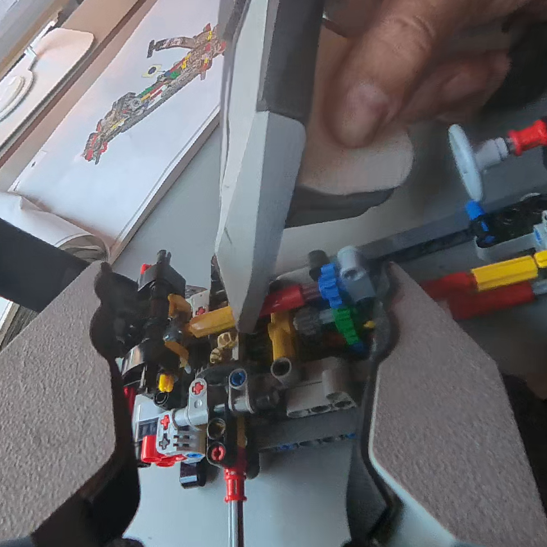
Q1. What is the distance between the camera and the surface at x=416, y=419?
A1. about 7.9 cm

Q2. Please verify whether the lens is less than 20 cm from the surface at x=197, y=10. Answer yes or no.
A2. no

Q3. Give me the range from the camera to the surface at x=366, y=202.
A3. about 14.8 cm

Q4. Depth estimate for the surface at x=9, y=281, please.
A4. about 12.4 cm

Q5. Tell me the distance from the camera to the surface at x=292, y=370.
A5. about 13.9 cm

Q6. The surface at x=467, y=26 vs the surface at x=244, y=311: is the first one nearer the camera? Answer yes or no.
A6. no

